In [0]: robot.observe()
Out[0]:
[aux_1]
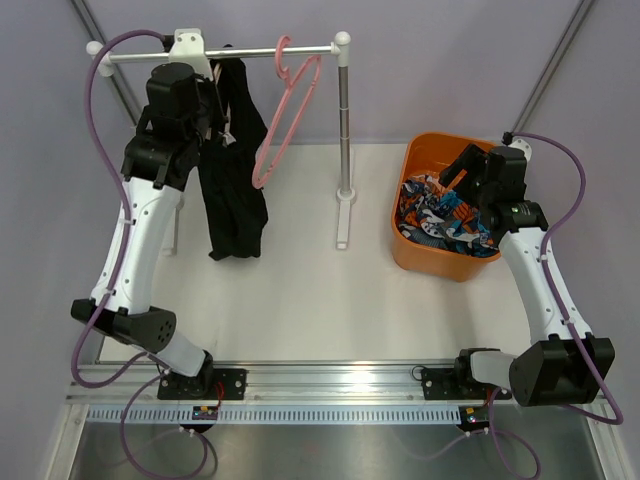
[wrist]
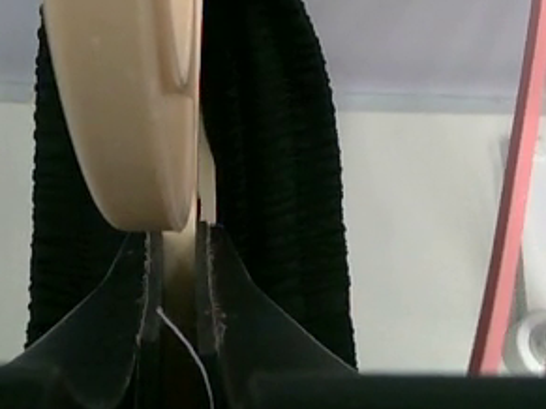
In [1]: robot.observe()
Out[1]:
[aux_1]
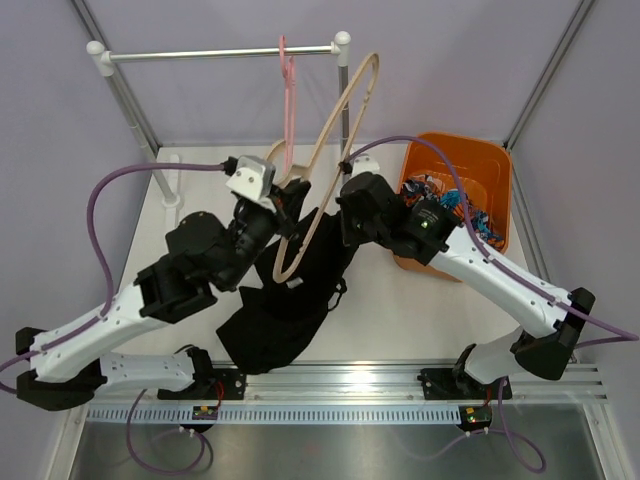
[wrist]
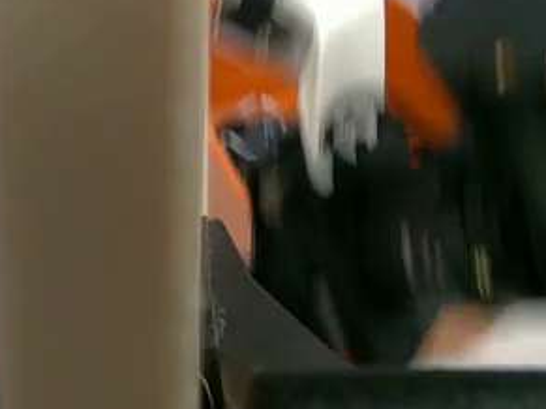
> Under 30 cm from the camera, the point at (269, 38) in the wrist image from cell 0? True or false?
true
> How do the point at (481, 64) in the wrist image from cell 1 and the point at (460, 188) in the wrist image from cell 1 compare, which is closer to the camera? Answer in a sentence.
The point at (481, 64) in the wrist image from cell 1 is closest.
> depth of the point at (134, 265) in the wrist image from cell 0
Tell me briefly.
About 11.5 cm.
